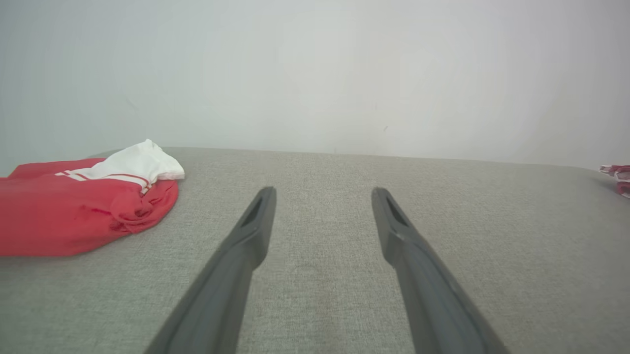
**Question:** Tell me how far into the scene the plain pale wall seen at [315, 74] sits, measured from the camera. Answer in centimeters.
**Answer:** 50.7

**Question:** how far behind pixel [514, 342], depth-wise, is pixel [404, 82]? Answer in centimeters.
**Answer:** 36.7

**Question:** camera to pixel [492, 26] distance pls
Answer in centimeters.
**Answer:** 48.2

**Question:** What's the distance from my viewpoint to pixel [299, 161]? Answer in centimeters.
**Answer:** 37.2

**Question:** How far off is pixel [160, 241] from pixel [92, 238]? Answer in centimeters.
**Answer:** 5.2

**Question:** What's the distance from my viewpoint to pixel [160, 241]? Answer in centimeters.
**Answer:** 21.2

